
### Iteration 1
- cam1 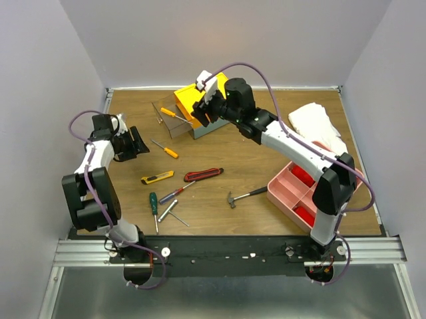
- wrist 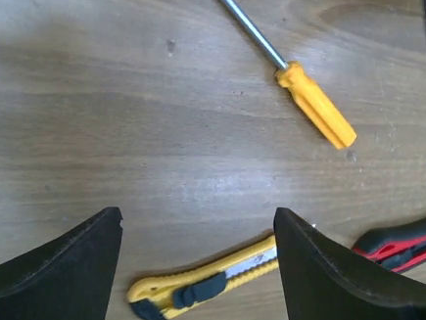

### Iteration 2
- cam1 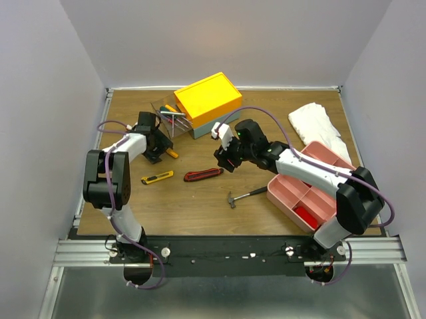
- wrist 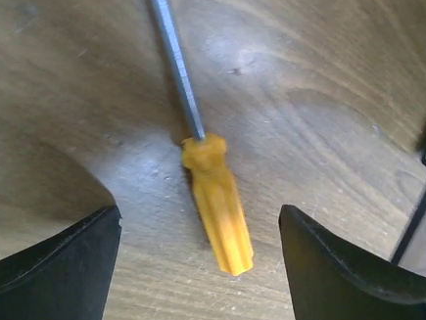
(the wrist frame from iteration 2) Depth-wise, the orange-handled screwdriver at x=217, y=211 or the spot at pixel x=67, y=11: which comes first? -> spot at pixel x=67, y=11
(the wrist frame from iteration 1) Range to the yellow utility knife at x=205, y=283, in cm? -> 23.5
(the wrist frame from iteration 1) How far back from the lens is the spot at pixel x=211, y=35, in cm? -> 21.1
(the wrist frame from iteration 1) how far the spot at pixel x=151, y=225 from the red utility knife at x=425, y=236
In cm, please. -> 22.2
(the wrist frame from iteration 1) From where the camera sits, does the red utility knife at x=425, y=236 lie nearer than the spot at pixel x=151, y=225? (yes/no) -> no
